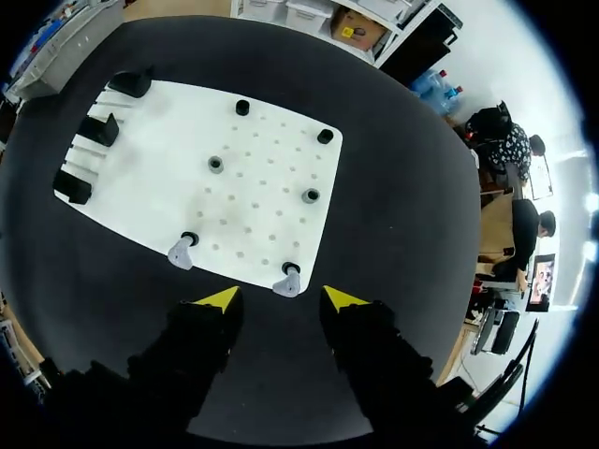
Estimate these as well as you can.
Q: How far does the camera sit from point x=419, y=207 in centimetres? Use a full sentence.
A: The depth of point x=419, y=207 is 20.6 centimetres.
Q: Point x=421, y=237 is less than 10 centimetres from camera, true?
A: no
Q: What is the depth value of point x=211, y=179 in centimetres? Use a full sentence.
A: The depth of point x=211, y=179 is 14.8 centimetres.
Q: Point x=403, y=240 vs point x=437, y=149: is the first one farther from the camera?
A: no
